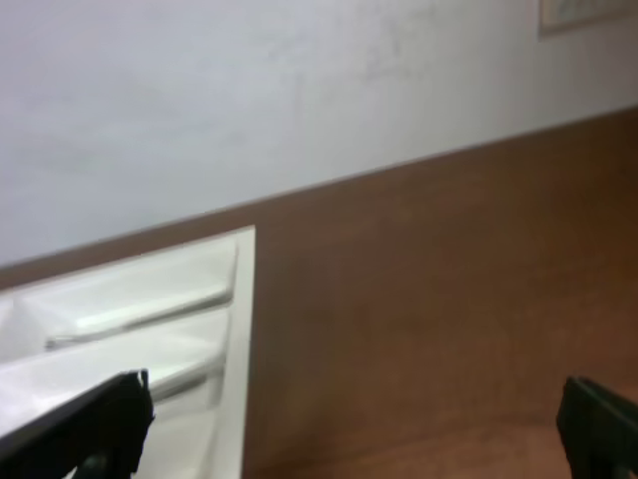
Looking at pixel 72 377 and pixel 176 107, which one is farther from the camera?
pixel 176 107

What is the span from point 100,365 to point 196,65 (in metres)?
0.35

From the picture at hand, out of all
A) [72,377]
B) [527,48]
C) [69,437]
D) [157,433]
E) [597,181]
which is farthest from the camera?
[527,48]

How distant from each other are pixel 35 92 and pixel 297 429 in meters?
0.50

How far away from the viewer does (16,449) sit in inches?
2.53

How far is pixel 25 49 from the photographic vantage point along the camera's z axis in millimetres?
512

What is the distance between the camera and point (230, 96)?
1.820 ft

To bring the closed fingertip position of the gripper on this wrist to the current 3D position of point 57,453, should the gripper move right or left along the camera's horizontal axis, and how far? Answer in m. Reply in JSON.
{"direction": "left", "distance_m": 0.048}

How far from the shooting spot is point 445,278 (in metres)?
0.42

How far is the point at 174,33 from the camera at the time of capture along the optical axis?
511 millimetres

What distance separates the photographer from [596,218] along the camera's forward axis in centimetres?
42.5

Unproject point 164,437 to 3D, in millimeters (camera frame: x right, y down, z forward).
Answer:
(-109, 140, 312)

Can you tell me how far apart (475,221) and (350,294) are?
0.548 feet

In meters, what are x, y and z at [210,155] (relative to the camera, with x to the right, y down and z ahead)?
(-0.146, -0.115, 0.597)

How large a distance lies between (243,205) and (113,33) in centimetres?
26.3

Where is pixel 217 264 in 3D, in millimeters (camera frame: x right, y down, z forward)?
(-109, 27, 477)

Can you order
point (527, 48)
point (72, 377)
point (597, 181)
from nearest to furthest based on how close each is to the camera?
1. point (72, 377)
2. point (597, 181)
3. point (527, 48)

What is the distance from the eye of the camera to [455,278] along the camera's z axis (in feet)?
1.35

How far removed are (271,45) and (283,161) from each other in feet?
0.50

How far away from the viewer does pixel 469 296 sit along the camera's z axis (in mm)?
391

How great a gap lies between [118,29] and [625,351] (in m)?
0.60

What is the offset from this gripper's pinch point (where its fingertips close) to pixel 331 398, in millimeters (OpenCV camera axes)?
(4, 93, 252)

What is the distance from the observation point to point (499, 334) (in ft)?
1.14

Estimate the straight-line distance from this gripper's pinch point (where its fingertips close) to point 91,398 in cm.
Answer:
5.0

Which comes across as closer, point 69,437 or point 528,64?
point 69,437

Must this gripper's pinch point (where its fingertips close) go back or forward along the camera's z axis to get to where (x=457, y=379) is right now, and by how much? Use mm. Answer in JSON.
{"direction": "forward", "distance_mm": 232}

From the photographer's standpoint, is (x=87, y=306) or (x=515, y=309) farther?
(x=87, y=306)
